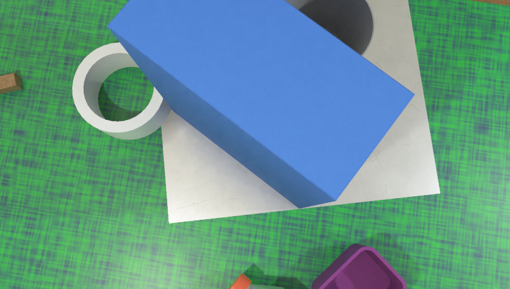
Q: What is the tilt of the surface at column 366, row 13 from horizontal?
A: 89 deg
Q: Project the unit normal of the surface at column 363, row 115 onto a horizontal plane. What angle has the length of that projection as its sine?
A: 0 deg
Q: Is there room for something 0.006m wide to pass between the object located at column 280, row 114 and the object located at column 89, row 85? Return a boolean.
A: false
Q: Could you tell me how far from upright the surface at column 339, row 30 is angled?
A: 2 deg
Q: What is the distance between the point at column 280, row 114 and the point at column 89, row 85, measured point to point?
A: 0.309m
